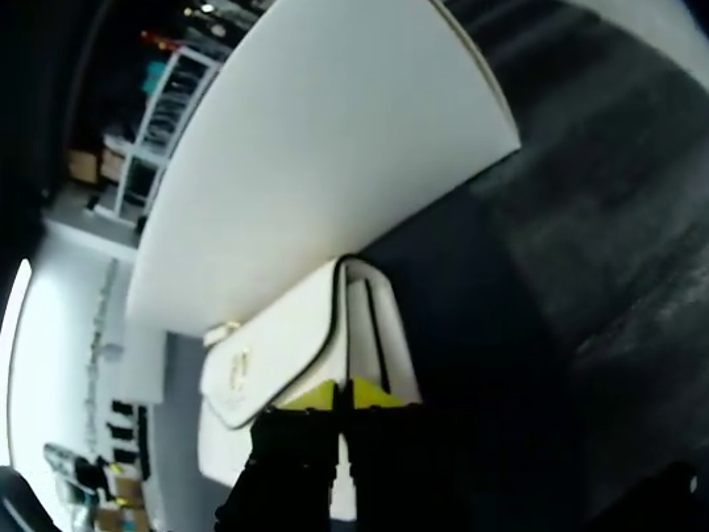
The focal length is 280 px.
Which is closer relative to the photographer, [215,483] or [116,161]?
[215,483]

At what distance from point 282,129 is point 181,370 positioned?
605mm

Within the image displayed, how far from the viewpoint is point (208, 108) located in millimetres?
100

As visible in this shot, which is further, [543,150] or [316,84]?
[543,150]

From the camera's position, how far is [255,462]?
0.196 ft

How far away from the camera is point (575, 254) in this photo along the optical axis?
0.332 ft

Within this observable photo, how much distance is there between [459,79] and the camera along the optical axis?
0.10 metres

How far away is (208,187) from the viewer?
13.6 centimetres

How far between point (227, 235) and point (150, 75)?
2.56m

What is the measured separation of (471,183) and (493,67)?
117 mm

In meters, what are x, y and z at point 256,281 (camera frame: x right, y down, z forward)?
(-0.079, 0.012, 0.217)

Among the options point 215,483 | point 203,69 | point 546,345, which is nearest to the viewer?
point 546,345

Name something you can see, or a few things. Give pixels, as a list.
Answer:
- bag (289,354)

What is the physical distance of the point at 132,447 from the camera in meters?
1.34

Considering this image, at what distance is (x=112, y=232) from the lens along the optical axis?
255.7cm

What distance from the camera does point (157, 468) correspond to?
607mm

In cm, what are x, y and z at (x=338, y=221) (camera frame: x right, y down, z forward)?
(-1.0, -2.8, 17.5)

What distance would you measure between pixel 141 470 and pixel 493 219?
2.43 m
